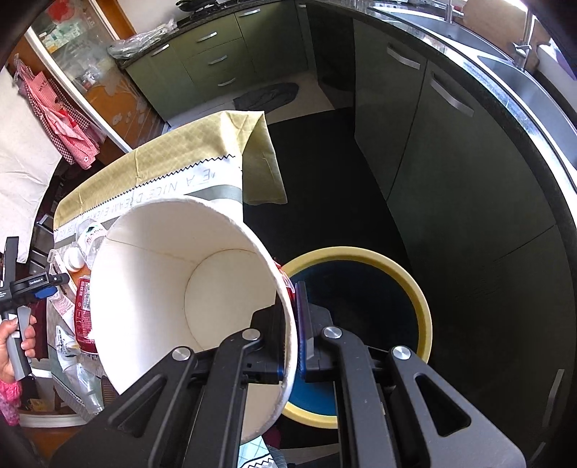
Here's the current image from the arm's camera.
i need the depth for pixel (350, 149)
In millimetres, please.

1058

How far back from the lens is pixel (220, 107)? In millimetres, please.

1524

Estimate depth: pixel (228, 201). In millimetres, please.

285

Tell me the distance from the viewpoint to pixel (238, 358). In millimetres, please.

63

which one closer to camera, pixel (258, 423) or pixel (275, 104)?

pixel (258, 423)

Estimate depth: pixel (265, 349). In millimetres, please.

73

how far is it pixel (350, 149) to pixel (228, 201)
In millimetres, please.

964

